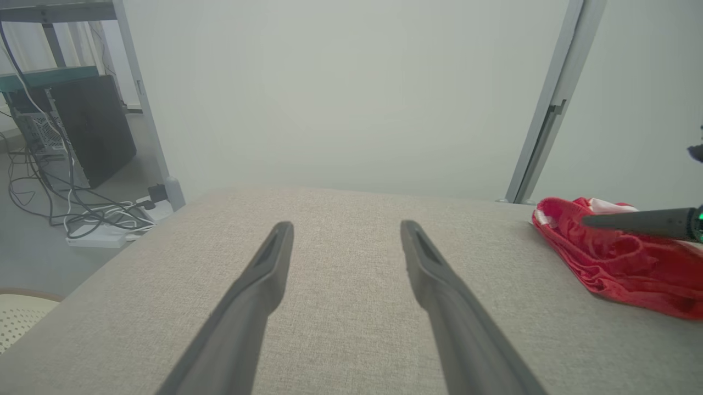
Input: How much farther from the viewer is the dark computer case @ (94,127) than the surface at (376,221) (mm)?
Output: 852 millimetres.
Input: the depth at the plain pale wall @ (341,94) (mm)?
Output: 634 millimetres.
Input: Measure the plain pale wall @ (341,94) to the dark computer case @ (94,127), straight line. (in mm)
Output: 1325 millimetres.
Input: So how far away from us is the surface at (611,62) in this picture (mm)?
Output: 556 millimetres.
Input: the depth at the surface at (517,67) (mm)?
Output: 581 millimetres.
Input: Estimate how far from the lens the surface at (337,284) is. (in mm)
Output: 260 millimetres.
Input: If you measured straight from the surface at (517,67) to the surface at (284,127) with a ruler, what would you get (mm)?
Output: 554 millimetres.
